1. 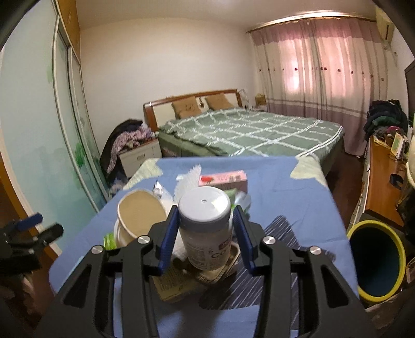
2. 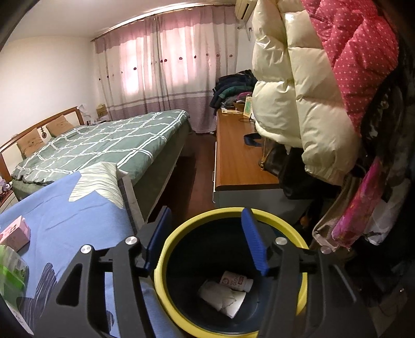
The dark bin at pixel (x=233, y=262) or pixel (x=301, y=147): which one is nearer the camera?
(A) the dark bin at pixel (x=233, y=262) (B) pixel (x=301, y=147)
B
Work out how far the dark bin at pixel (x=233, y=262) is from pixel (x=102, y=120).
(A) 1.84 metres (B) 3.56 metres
B
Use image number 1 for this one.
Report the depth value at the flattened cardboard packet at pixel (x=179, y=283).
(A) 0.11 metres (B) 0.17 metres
B
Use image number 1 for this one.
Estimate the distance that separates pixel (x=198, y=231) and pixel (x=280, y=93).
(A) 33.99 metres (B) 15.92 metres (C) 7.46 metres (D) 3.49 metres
D
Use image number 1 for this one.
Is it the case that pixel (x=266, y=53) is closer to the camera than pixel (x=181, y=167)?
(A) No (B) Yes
A
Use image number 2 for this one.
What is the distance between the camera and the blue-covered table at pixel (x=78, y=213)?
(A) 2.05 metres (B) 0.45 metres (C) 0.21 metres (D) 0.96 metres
C
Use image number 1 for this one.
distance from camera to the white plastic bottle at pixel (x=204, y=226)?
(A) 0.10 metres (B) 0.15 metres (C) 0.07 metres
A
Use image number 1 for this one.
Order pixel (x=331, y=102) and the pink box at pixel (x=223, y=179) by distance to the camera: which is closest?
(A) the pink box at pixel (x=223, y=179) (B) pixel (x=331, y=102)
A
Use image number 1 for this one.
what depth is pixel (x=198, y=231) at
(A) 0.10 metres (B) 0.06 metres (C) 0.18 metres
A
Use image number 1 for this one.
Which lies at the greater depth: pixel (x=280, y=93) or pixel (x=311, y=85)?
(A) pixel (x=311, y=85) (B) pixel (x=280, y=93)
B
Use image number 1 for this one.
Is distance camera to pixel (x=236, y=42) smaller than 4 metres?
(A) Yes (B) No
A
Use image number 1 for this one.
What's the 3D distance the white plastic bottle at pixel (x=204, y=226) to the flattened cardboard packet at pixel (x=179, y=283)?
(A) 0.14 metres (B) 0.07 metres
A
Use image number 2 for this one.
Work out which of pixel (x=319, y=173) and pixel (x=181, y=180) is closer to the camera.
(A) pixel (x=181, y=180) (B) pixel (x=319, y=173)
B
